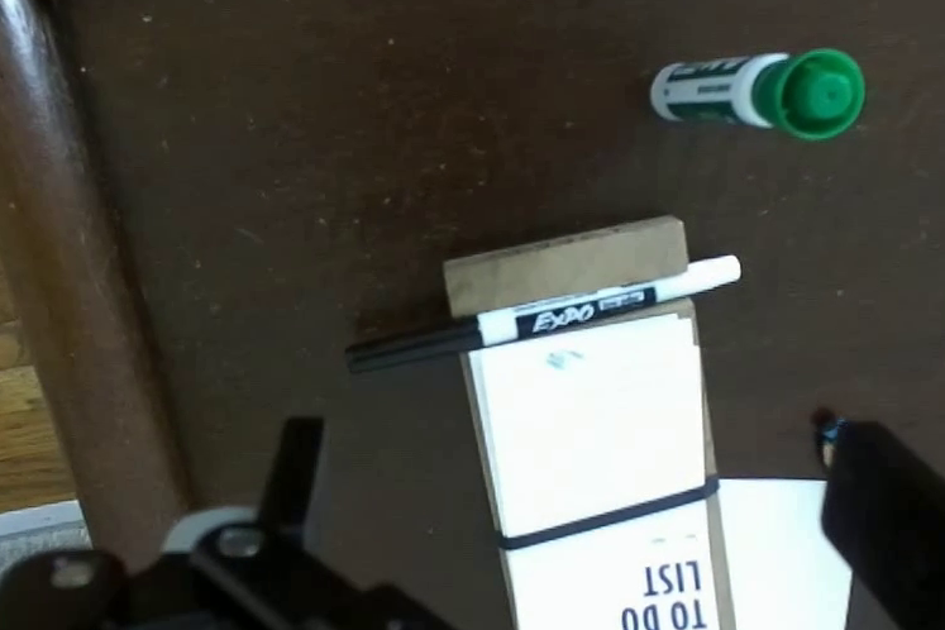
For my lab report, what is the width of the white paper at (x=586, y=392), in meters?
around 0.075 m
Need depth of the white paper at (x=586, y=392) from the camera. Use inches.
around 12.4 in
